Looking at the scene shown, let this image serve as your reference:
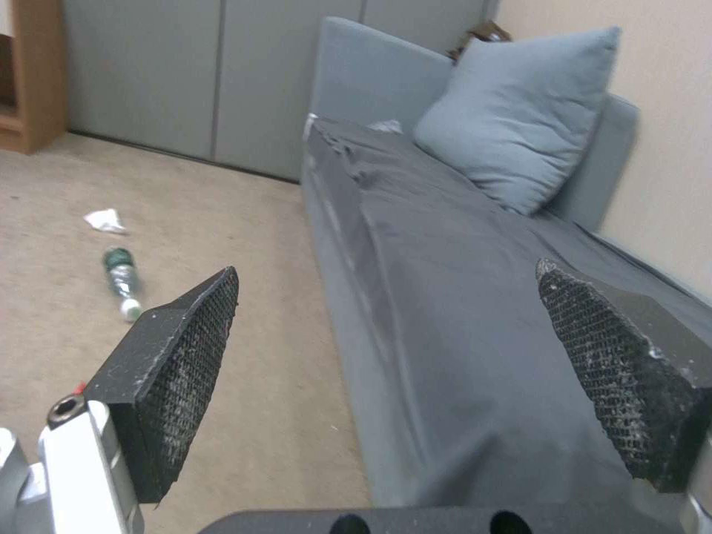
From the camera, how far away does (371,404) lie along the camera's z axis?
21.64 inches

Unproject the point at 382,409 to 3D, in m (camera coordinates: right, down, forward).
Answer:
(0.037, 0.145, 0.505)

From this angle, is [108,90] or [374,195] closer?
[374,195]

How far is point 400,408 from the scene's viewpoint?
425 millimetres

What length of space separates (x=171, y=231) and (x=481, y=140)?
0.868 metres

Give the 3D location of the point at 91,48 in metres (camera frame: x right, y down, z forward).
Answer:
(-0.902, -0.572, 1.211)

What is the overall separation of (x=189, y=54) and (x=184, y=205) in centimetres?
47.8

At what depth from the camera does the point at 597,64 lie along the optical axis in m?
0.865

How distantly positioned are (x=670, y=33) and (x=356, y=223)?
838 millimetres

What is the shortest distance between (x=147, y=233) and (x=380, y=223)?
0.666 meters

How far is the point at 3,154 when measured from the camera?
3.379ft

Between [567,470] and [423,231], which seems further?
[423,231]

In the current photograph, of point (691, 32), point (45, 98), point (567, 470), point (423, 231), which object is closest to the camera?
point (567, 470)

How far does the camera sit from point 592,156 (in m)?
0.931

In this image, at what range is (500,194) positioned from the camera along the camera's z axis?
912 millimetres

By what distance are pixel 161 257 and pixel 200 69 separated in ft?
2.324

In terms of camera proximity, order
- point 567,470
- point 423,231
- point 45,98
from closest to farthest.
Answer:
1. point 567,470
2. point 423,231
3. point 45,98

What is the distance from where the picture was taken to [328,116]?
1376 millimetres

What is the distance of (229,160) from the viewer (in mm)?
1446

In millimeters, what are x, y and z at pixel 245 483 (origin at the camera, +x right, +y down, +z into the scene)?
(-159, 229, 515)

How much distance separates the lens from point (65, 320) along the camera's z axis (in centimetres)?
59.7

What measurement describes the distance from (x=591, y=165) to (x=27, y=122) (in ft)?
5.263

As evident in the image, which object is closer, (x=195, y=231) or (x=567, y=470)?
(x=567, y=470)
